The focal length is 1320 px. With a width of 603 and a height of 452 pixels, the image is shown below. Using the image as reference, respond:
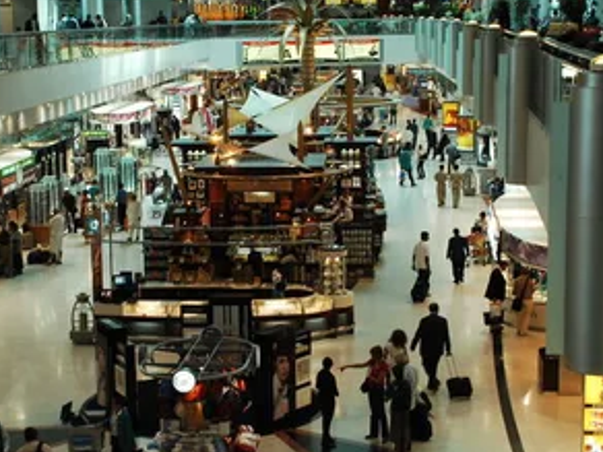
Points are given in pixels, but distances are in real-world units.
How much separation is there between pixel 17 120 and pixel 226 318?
375 inches

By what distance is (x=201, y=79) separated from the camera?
58462mm

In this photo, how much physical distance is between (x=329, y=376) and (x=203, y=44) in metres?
36.8

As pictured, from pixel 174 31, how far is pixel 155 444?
33577 millimetres

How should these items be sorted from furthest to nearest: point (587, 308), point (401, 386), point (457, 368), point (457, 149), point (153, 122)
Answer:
point (153, 122)
point (457, 149)
point (457, 368)
point (401, 386)
point (587, 308)

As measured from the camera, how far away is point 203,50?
51083 millimetres

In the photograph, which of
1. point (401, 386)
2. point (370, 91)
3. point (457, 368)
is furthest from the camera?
point (370, 91)

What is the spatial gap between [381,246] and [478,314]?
6.74 m

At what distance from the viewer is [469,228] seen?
3258 cm

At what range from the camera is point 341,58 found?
2089 inches

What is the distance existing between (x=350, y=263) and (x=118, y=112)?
13101 millimetres

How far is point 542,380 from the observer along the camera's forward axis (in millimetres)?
17871

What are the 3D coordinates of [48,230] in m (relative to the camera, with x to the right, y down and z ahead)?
(-5.79, 0.09, 30.04)

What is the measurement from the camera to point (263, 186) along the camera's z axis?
2820 cm

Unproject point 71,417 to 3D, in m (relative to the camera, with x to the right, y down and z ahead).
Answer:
(-2.77, 2.31, 15.74)

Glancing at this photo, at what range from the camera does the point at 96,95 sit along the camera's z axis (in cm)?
3202

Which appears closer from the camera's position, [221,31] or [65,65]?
[65,65]

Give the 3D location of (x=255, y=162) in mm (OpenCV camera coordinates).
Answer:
(-1004, -1379, 28533)

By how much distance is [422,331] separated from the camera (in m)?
17.8

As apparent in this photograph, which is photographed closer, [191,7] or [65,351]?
[65,351]

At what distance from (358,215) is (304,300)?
7859 millimetres

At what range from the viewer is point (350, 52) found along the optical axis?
54240 millimetres

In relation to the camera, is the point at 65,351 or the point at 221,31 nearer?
the point at 65,351
